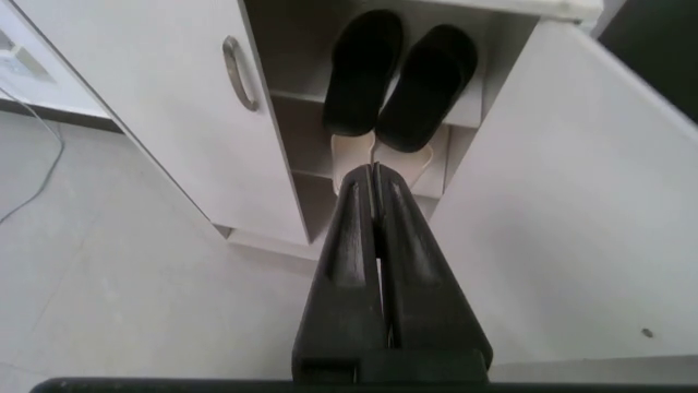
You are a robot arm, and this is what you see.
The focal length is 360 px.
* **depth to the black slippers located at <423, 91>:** 53.2 centimetres
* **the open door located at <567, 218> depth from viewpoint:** 36.7 centimetres
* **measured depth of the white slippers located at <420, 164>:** 75.4 centimetres
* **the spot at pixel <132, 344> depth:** 99.9 centimetres
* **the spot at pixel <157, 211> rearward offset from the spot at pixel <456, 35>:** 58.7 centimetres
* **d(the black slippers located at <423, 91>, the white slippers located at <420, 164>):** 24.2 centimetres
